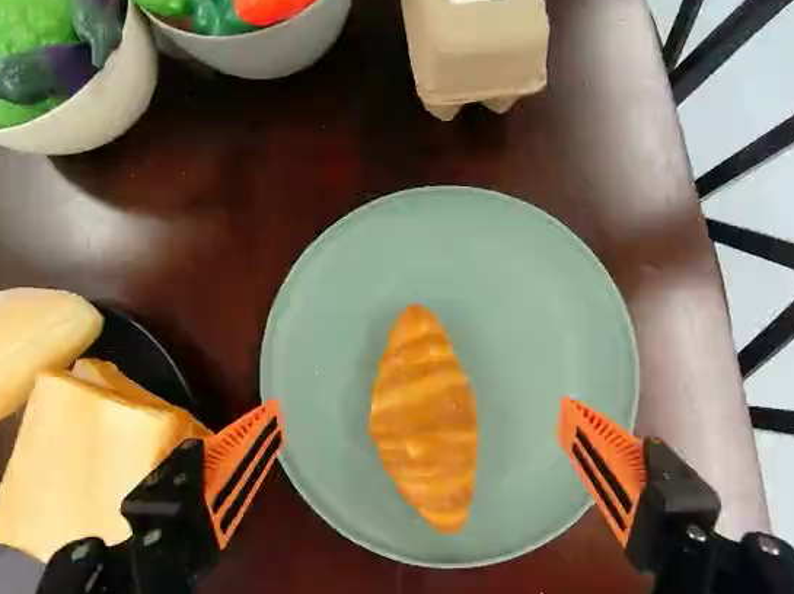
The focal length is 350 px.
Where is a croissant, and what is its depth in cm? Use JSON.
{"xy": [424, 418], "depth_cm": 20.3}
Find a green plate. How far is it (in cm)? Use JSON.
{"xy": [558, 299], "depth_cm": 24.9}
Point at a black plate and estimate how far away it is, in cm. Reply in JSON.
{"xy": [144, 355], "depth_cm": 25.0}
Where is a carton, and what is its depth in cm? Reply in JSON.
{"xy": [478, 31], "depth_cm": 21.9}
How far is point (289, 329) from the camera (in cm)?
24.3
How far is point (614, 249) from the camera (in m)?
0.263
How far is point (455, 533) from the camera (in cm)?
21.7
